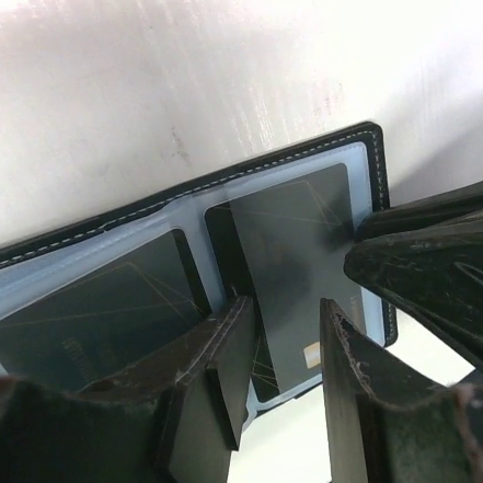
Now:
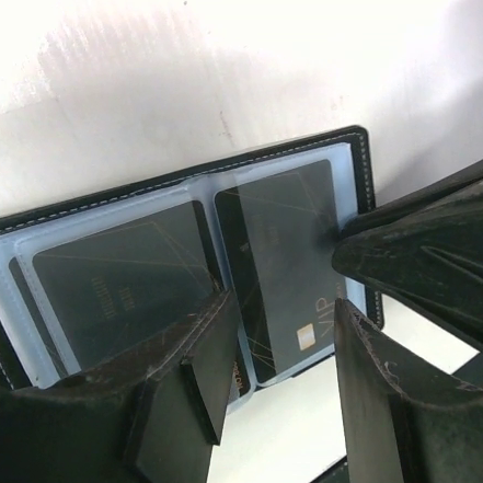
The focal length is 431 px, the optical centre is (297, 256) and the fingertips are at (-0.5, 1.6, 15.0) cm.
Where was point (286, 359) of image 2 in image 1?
[290, 378]
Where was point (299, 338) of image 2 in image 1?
[306, 357]
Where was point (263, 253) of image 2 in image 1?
[263, 271]
